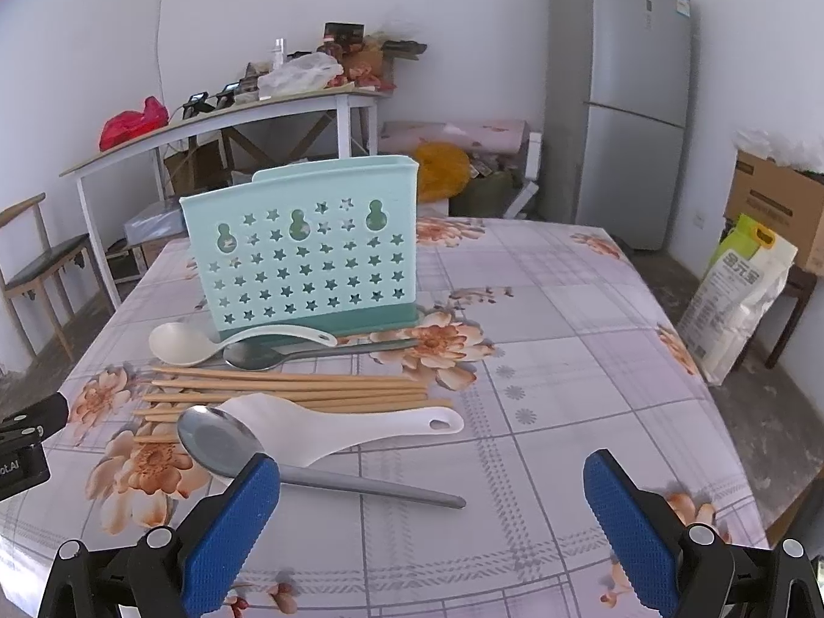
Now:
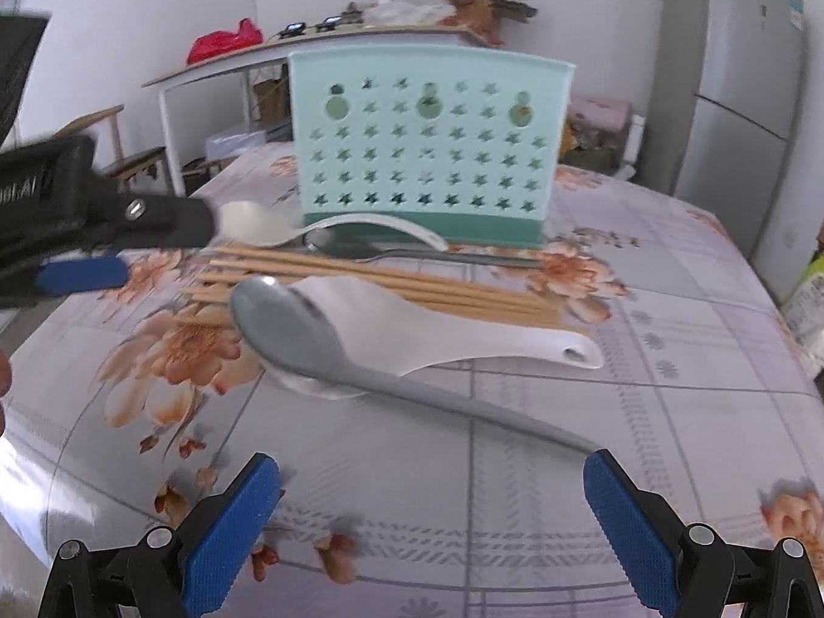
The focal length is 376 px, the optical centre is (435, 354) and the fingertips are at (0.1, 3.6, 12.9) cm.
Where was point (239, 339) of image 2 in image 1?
[189, 454]
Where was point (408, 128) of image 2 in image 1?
[285, 251]
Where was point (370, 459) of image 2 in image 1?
[294, 530]
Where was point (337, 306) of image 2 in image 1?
[253, 419]
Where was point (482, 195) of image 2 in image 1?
[358, 293]
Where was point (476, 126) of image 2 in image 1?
[341, 237]
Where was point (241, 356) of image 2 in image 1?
[193, 466]
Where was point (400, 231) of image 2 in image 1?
[296, 336]
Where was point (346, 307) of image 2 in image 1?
[260, 419]
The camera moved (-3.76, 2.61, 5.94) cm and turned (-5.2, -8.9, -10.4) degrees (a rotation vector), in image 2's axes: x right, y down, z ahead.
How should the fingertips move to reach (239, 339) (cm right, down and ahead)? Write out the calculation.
Match in image 1: (189, 454)
Lens distortion: too large to triangulate
Depth by eye ~ 18.3 cm
Right of the camera ~ -10.5 cm
Down from the camera ~ -0.8 cm
From the fingertips = (right, down, depth) - fingertips = (-10.5, -0.8, 18.3) - (0.1, 3.6, 12.9) = (-10.6, -4.4, 5.4) cm
Would the fingertips close on that exact spot? no
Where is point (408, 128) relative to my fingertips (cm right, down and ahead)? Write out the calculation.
Match in image 1: (285, 251)
Lens distortion: too large to triangulate
Depth by eye ~ 21.1 cm
Right of the camera ~ -1.8 cm
Down from the camera ~ -14.6 cm
From the fingertips = (right, down, depth) - fingertips = (-1.8, -14.6, 21.1) - (0.1, 3.6, 12.9) = (-1.9, -18.2, 8.2) cm
Would the fingertips close on that exact spot? no
